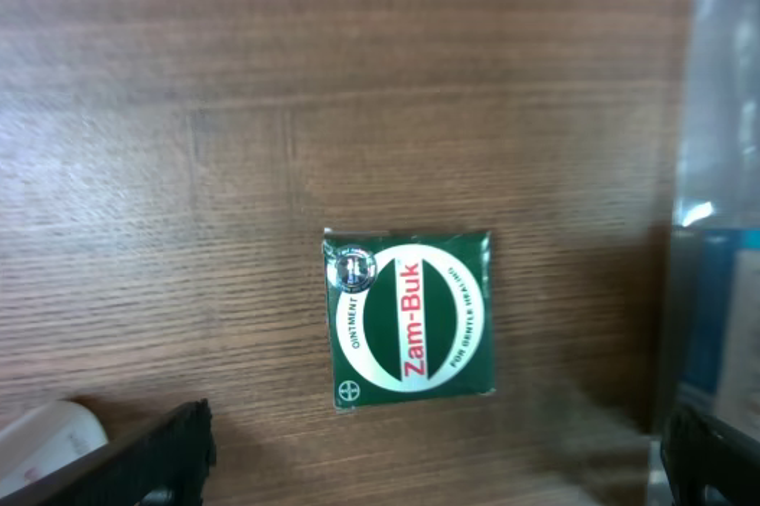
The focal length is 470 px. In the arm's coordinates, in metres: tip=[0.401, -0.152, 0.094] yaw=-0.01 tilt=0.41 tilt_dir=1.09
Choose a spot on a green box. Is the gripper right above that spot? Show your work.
Green box: pixel (408, 286)
Where the gripper would land: (395, 329)
Gap right in the image ~ 0.006 m
Gap up in the image ~ 0.016 m
Image right, in the arm's axes = (cos(yaw), sin(yaw)) = (cos(-0.01), sin(-0.01)) = (1.000, -0.010)
Image up, in the arm's axes = (-sin(yaw), cos(yaw)) = (0.010, 1.000)
Move = gap right * image right + gap up * image up = 0.006 * (1.000, -0.010) + 0.016 * (0.010, 1.000) = (0.006, 0.016) m
Target = tip + move = (0.401, -0.152) + (0.006, 0.016) = (0.407, -0.136) m
Distance to move = sqrt(0.006**2 + 0.016**2) = 0.017 m
Lined up (within 0.02 m)? 0.017 < 0.02, so yes
